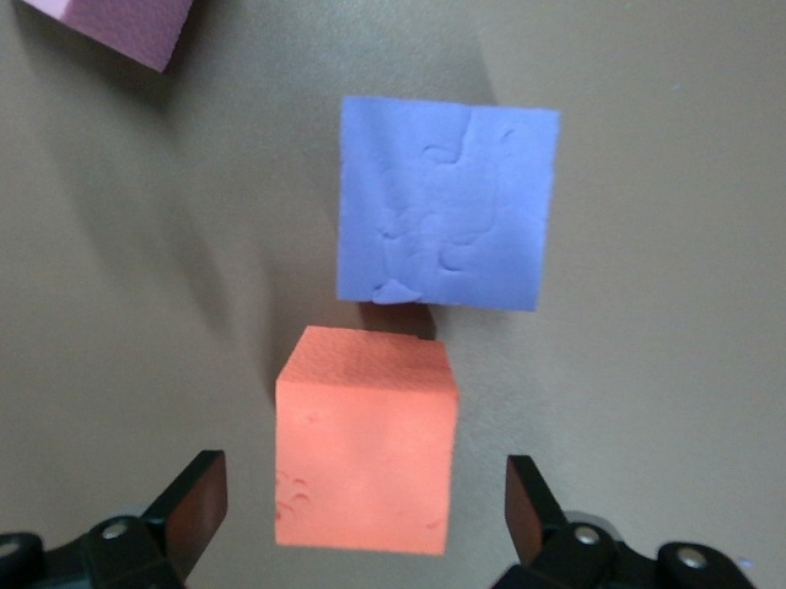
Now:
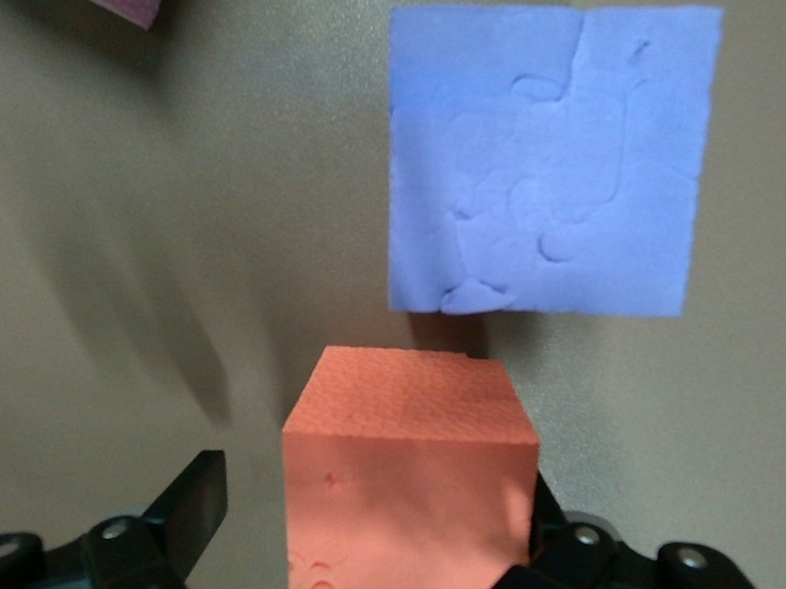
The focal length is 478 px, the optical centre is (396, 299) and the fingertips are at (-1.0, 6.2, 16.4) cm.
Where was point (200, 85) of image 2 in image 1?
[201, 117]
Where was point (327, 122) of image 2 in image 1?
[300, 152]
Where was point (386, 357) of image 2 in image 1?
[354, 336]
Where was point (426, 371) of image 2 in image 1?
[384, 346]
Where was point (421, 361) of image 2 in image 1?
[381, 339]
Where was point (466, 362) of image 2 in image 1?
[415, 342]
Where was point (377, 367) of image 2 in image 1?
[347, 342]
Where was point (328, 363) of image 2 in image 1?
[309, 338]
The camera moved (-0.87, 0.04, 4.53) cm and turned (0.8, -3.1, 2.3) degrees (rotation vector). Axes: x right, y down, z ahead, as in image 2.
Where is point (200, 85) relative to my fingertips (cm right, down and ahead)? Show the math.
Match in image 1: (201, 117)
Lens distortion: small
Corrected for the turn = (201, 117) rotated by (-0.8, 3.1, -2.3) degrees = (225, 135)
Parallax in y = 135 - 85 = 50 px
Pixels from centre = 135 - 299 = -164 px
Depth = (focal length · move down - pixels from centre · move ahead) / parallax = (478 · 0.04 - (-164) · 4.53) / 50 = (19.12 - (-742.92)) / 50 = 762.04 / 50 = 15.2 cm
Right of the camera = (x - centre x) · depth / focal length = (200 - 396) · 15.2 / 478 = -6.2 cm
Down from the camera = (y - centre y) · depth / focal length = (85 - 299) · 15.2 / 478 = -6.8 cm
Offset = (right, down, depth) - fingertips = (-6.2, -6.8, 15.2) - (-1.0, 6.2, 16.4) = (-5.2, -13.0, -1.2) cm
Would the fingertips close on that exact spot? no
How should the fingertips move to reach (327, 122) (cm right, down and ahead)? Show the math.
Match in image 1: (300, 152)
Lens distortion: small
Corrected for the turn = (300, 152) rotated by (-0.8, 3.1, -2.3) degrees = (321, 164)
Parallax in y = 164 - 122 = 42 px
Pixels from centre = 164 - 299 = -135 px
Depth = (focal length · move down - pixels from centre · move ahead) / parallax = (478 · 0.04 - (-135) · 4.53) / 42 = (19.12 - (-611.55)) / 42 = 630.67 / 42 = 15.0 cm
Right of the camera = (x - centre x) · depth / focal length = (327 - 396) · 15.0 / 478 = -2.2 cm
Down from the camera = (y - centre y) · depth / focal length = (122 - 299) · 15.0 / 478 = -5.6 cm
Offset = (right, down, depth) - fingertips = (-2.2, -5.6, 15.0) - (-1.0, 6.2, 16.4) = (-1.2, -11.8, -1.4) cm
Would the fingertips close on that exact spot? no
